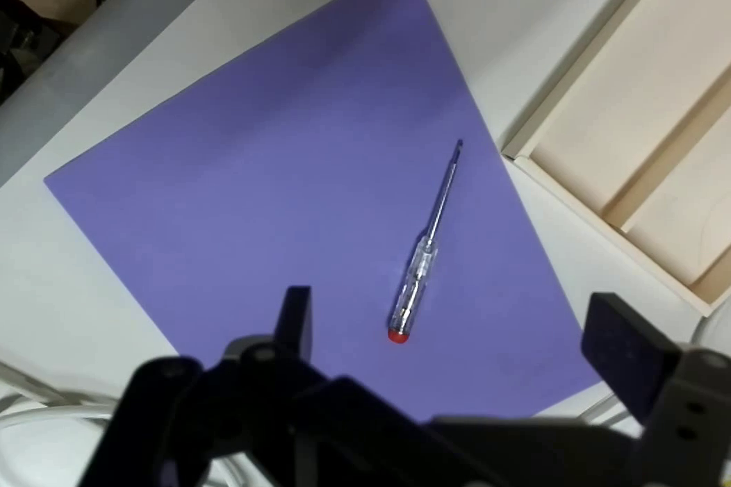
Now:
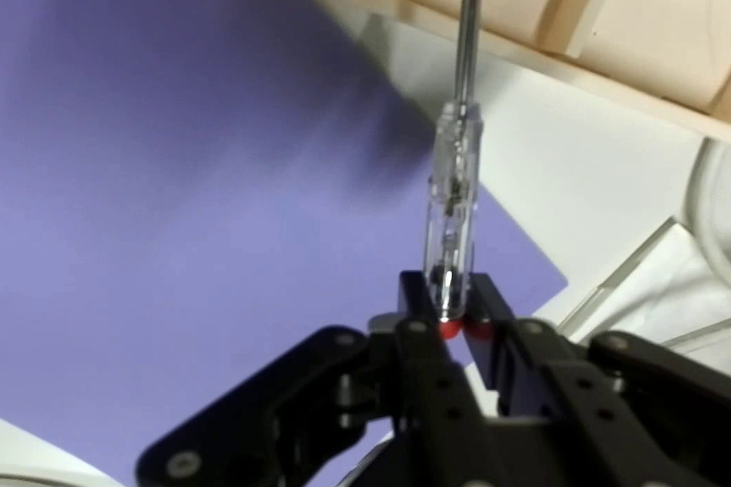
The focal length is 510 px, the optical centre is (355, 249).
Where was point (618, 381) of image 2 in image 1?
on the gripper
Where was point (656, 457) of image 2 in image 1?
on the gripper
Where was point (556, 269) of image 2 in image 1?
hidden
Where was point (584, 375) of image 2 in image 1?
on the gripper
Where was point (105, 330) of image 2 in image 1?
hidden
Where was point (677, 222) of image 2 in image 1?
hidden
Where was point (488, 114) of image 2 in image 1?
[563, 250]
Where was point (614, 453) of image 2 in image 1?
on the gripper
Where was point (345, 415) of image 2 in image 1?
on the gripper
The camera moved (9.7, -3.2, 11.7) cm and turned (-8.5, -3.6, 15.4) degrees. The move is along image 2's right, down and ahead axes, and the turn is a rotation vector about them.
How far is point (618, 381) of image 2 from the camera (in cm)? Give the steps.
In image 1: it moves with the camera, so can't triangulate
Estimated depth ≈ 11.5 cm
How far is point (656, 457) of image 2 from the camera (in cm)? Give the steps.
In image 1: it moves with the camera, so can't triangulate
Estimated depth ≈ 7.7 cm
